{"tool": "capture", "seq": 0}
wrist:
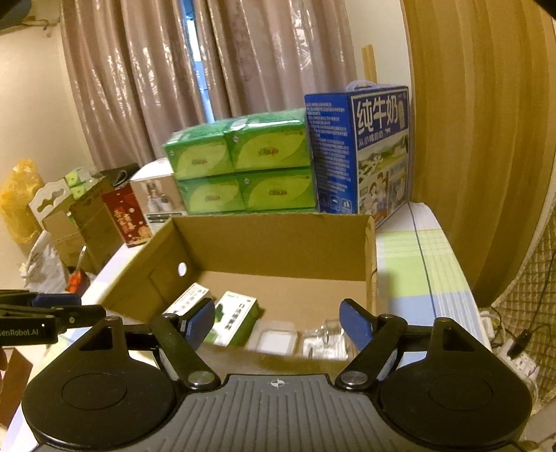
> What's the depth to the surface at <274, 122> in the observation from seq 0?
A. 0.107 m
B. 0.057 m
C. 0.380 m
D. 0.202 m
C. 0.380 m
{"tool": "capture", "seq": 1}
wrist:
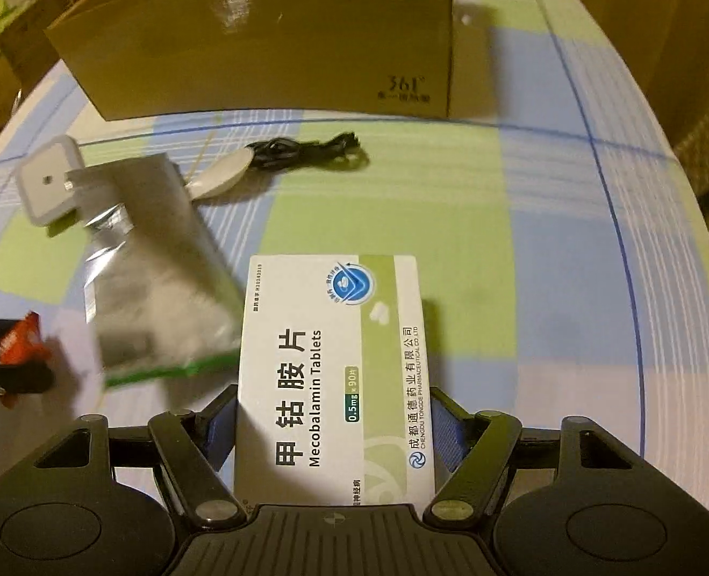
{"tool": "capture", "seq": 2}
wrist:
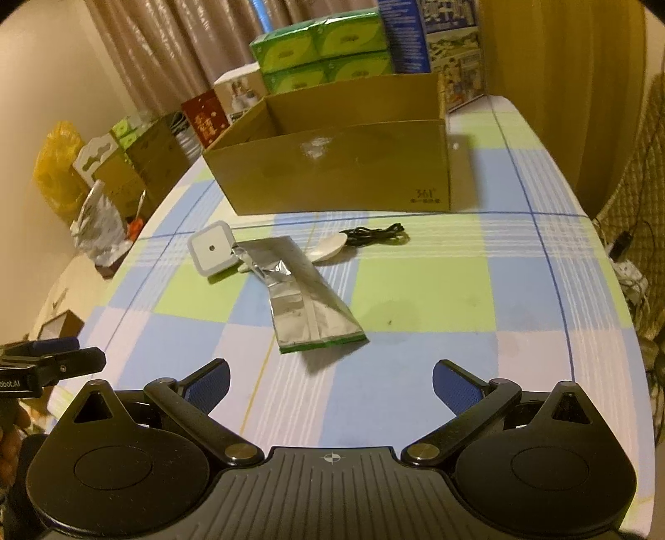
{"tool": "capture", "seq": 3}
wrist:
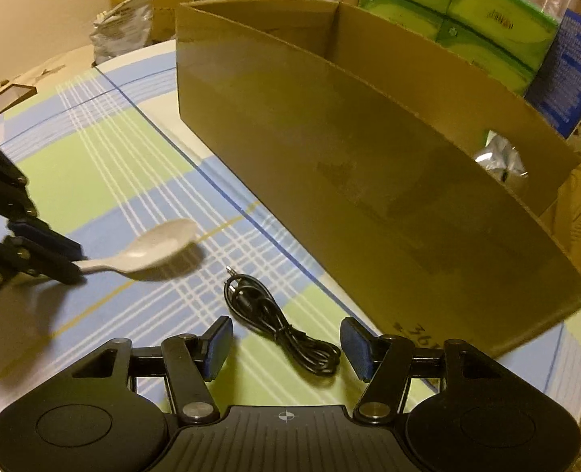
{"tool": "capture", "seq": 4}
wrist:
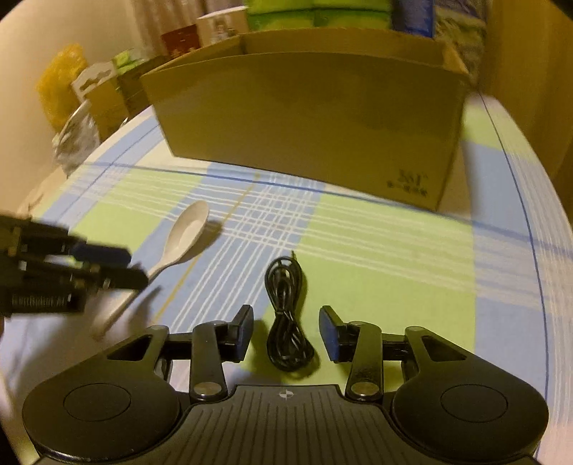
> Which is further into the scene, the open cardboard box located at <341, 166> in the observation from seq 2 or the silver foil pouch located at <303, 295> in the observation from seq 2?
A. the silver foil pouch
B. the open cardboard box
B. the open cardboard box
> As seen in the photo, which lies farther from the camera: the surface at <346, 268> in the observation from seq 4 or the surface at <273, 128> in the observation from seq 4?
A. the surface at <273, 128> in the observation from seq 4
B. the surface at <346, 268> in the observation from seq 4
A. the surface at <273, 128> in the observation from seq 4
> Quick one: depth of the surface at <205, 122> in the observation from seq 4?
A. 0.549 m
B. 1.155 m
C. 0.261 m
C. 0.261 m
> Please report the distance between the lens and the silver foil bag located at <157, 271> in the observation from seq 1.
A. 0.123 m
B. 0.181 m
B. 0.181 m
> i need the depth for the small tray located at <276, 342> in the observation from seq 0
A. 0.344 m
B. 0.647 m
A. 0.344 m
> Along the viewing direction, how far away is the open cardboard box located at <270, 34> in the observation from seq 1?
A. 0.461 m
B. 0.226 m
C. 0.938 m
B. 0.226 m
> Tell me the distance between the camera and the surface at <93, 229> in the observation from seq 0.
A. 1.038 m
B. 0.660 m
A. 1.038 m
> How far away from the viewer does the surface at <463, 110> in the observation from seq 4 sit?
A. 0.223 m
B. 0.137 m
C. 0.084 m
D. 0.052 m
B. 0.137 m
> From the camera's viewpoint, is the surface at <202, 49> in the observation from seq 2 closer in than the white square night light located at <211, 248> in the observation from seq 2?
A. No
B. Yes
A. No
